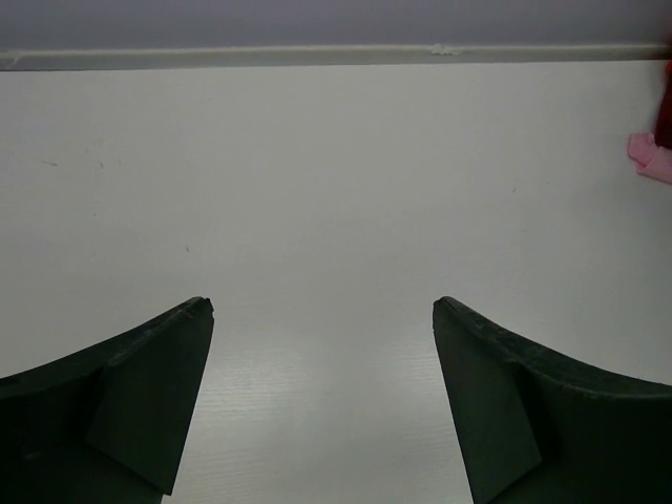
Pixel (320, 344) has a depth from the camera of 391 millimetres.
In the real scene, pixel (487, 363) and pixel (143, 270) are separated by 387 millimetres, point to point.
Along the camera's viewing axis, pixel (143, 270) is 408 millimetres out.
